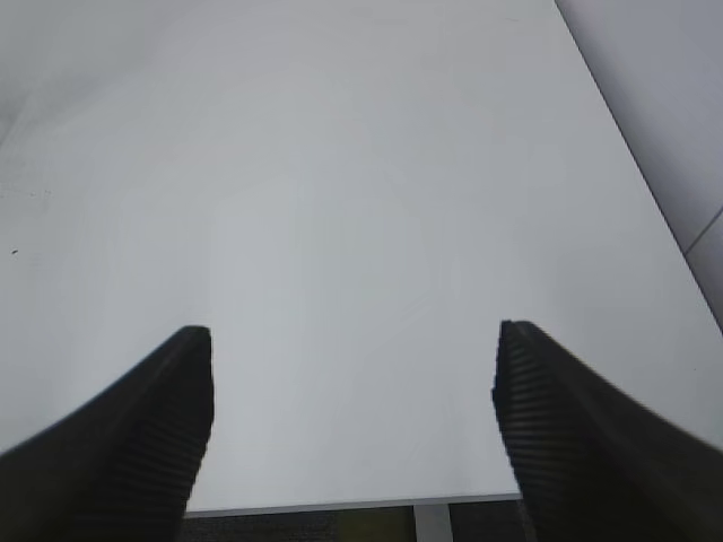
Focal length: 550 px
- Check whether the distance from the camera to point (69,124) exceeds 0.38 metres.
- Yes
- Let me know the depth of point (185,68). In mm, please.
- 547 millimetres
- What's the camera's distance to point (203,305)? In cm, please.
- 39 centimetres
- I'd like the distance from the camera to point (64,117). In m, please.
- 0.50 metres
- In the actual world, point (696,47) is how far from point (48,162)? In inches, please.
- 21 inches
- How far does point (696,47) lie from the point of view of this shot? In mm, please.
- 456 millimetres
